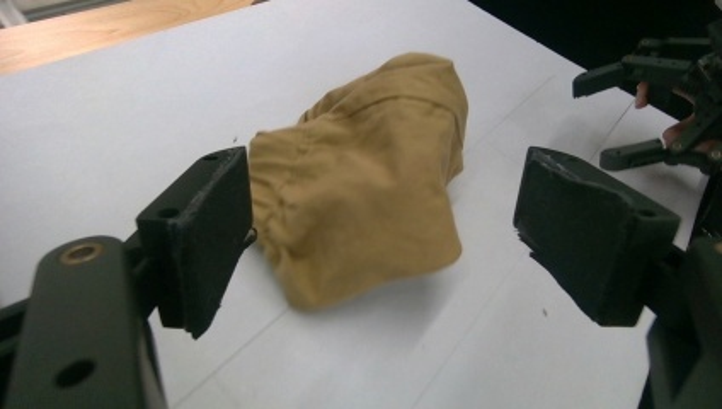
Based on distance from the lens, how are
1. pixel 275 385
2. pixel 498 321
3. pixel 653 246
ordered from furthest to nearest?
pixel 498 321
pixel 275 385
pixel 653 246

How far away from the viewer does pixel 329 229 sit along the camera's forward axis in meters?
0.211

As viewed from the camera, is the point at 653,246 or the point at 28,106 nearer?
the point at 653,246

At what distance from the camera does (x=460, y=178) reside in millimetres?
326

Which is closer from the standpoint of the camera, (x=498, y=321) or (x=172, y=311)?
(x=172, y=311)

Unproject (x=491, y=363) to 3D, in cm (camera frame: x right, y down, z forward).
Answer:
(8.4, 10.1, 23.3)

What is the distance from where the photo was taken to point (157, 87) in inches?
12.48

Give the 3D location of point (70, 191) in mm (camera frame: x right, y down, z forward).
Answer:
(-194, -8, 245)

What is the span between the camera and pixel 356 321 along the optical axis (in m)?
0.231

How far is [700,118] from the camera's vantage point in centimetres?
28.1

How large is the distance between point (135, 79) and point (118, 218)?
0.481 ft

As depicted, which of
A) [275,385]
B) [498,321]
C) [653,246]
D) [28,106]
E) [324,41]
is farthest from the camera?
[324,41]

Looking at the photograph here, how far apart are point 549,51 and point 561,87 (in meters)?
0.079

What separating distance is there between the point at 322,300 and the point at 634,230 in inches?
6.88

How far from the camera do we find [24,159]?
0.253 meters

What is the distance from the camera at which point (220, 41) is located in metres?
0.373

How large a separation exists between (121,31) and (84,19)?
1.60 inches

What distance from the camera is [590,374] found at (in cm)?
24.1

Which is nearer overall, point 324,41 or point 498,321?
point 498,321

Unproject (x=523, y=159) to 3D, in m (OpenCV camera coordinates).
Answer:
(0.161, -0.043, 0.360)

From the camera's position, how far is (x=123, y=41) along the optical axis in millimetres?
344

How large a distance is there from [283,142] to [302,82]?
132mm

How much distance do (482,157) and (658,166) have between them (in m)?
0.210
